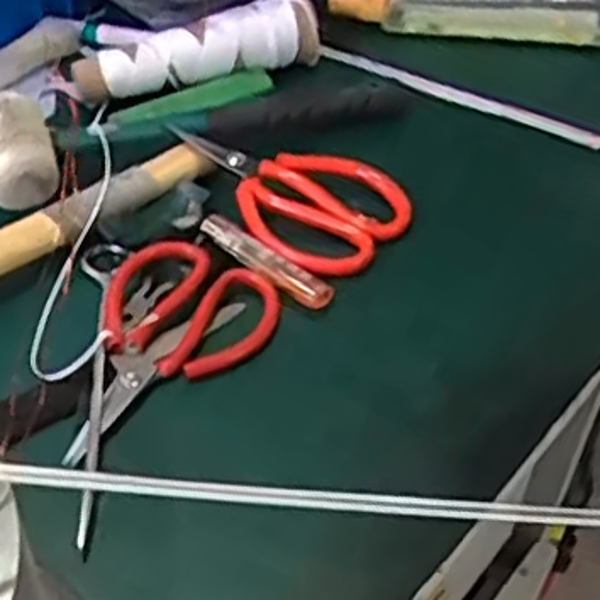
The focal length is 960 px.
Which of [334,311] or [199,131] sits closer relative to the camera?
[334,311]

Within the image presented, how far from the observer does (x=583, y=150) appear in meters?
0.653

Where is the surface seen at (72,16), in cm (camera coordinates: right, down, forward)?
(-18.0, -22.3, 77.1)

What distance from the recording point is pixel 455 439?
51.1cm

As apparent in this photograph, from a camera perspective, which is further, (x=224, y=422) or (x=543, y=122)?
(x=543, y=122)

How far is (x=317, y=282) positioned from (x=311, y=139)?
0.434 feet

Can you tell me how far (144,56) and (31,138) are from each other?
0.392 ft

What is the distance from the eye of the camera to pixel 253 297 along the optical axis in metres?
0.557

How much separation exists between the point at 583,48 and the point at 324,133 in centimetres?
21.6

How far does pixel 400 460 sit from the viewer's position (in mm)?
504

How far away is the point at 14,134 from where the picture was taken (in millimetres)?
595

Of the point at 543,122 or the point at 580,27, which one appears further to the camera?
the point at 580,27

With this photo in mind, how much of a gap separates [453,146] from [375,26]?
0.475 feet

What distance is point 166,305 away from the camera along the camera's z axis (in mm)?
529

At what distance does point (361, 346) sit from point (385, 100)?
0.208m

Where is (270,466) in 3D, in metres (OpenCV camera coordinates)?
(-0.015, 0.087, 0.499)

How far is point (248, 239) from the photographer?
1.856 ft

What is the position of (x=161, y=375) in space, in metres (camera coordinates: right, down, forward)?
(-0.072, 0.039, 0.500)

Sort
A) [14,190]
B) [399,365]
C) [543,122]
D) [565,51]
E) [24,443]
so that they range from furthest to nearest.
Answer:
[565,51], [543,122], [14,190], [399,365], [24,443]

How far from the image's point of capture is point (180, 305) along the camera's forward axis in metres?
0.529

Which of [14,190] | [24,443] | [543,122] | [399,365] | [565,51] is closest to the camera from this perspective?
[24,443]

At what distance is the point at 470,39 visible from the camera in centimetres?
75.3

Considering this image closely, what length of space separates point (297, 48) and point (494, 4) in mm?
148
